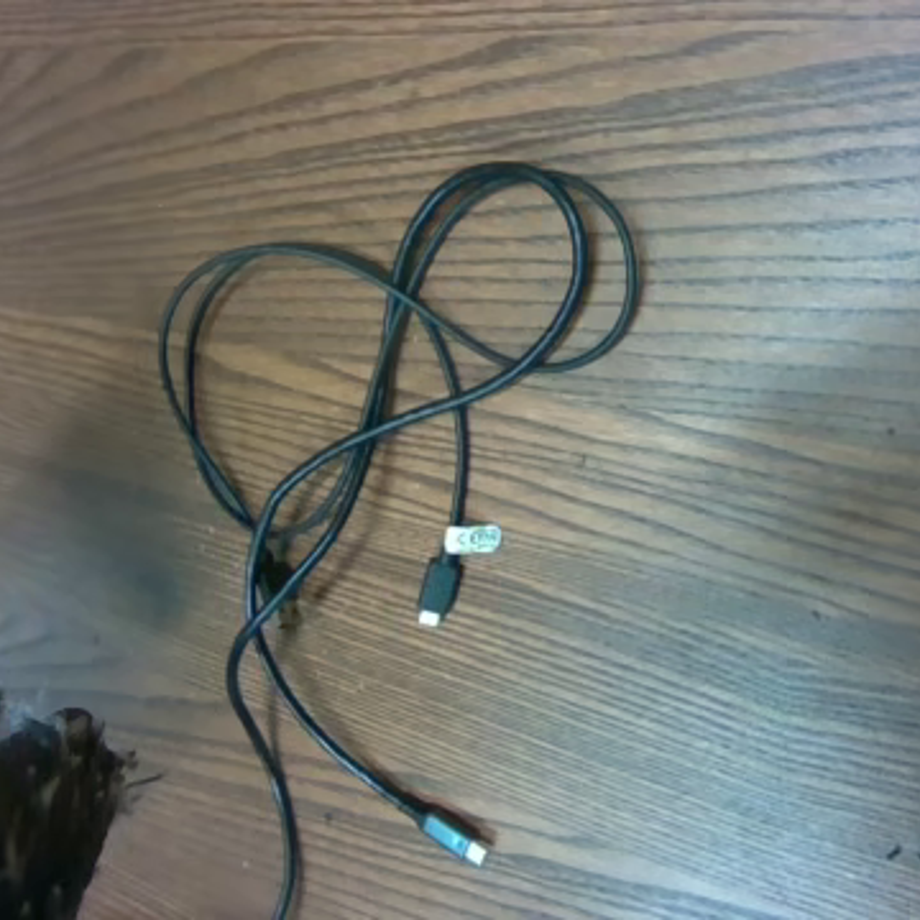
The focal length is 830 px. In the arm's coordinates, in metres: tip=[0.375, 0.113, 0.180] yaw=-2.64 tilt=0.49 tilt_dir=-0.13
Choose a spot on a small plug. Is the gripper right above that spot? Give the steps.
Small plug: at (443, 578)
Spot straight below the gripper: (769, 485)
Gap right in the picture ≈ -0.119 m
Gap up in the picture ≈ -0.046 m
Picture right, in the arm's axes = (cos(yaw), sin(yaw)) = (cos(-2.64), sin(-2.64)) = (-0.877, -0.481)
Picture up, in the arm's axes = (-sin(yaw), cos(yaw)) = (0.481, -0.877)
Move = gap right * picture right + gap up * picture up = -0.119 * (-0.877, -0.481) + (-0.046) * (0.481, -0.877) = (0.082, 0.098) m
Target = tip + move = (0.375, 0.113) + (0.082, 0.098) = (0.457, 0.211) m
Distance to move = sqrt(0.082^2 + 0.098^2) = 0.128 m
Lined up (within 0.02 m)? 0.128 >= 0.02, so no
